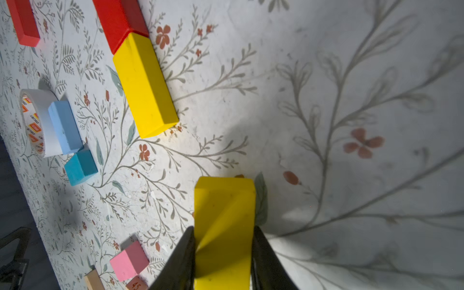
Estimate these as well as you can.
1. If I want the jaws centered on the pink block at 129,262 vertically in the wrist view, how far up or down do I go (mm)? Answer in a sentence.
Shift 98 mm down to line up.
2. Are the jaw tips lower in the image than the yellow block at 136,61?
Yes.
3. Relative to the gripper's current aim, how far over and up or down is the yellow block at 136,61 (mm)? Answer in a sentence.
Translate 60 mm to the left and 85 mm up.
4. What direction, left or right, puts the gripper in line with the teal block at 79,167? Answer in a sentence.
Pretty sure it's left.
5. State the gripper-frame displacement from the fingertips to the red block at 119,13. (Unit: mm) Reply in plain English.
70 mm to the left, 111 mm up and 67 mm forward in the hand's frame.
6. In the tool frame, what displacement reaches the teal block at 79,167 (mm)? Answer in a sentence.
The hand-frame displacement from the fingertips to the teal block at 79,167 is 177 mm to the left, 26 mm down and 99 mm forward.
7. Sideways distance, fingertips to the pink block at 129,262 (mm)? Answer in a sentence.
That's 103 mm to the left.
